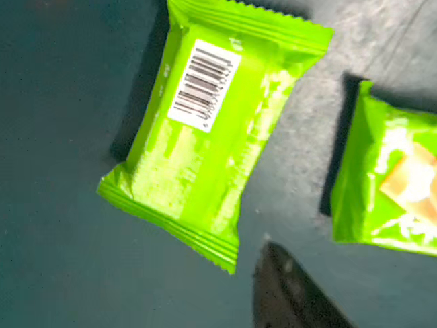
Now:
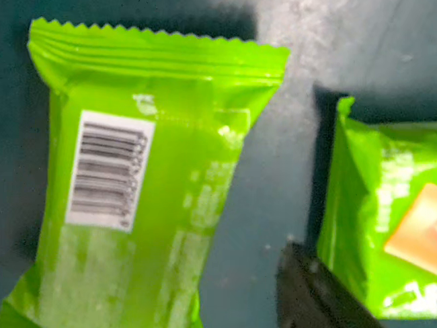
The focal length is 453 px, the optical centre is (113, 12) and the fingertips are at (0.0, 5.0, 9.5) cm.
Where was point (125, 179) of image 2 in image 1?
[212, 92]
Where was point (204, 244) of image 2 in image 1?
[256, 152]
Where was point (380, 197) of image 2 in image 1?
[381, 147]
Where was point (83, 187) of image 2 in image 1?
[184, 92]
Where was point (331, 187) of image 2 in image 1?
[349, 142]
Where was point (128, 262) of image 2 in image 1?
[201, 155]
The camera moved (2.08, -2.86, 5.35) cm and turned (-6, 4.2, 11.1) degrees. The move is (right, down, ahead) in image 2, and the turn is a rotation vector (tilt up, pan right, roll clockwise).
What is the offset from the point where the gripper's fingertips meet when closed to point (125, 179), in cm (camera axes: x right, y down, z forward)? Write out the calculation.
In image 1: (212, 92)
Lens distortion: small
Corrected for the turn = (212, 92) rotated by (6, -4.2, -11.1) degrees = (186, 27)
Disparity in y = 27 - 179 = -152 px
Pixels from centre = 27 - 12 = 15 px
Depth = (focal length * move down - pixels from centre * move ahead) / disparity = (453 * (-2.86) - 15 * 5.35) / (-152) = (-1295.58 - 80.25) / (-152) = -1375.83 / (-152) = 9.1 cm
Right of the camera ≈ 0.2 cm
Down from the camera ≈ 3.1 cm
Offset = (right, down, depth) - fingertips = (0.2, 3.1, 9.1) - (0.0, 5.0, 9.5) = (0.2, -1.9, -0.4) cm
Would closing now pinch that exact spot? no
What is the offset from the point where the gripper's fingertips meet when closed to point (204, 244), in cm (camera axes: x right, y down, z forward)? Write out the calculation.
In image 1: (256, 152)
Lens distortion: small
Corrected for the turn = (256, 152) rotated by (6, -4.2, -11.1) degrees = (236, 74)
Disparity in y = 74 - 244 = -170 px
Pixels from centre = 74 - 12 = 62 px
Depth = (focal length * move down - pixels from centre * move ahead) / disparity = (453 * (-2.86) - 62 * 5.35) / (-170) = (-1295.58 - 331.7) / (-170) = -1627.28 / (-170) = 9.6 cm
Right of the camera ≈ 1.9 cm
Down from the camera ≈ 4.6 cm
Offset = (right, down, depth) - fingertips = (1.9, 4.6, 9.6) - (0.0, 5.0, 9.5) = (1.9, -0.4, 0.1) cm
Would closing now pinch that exact spot? yes
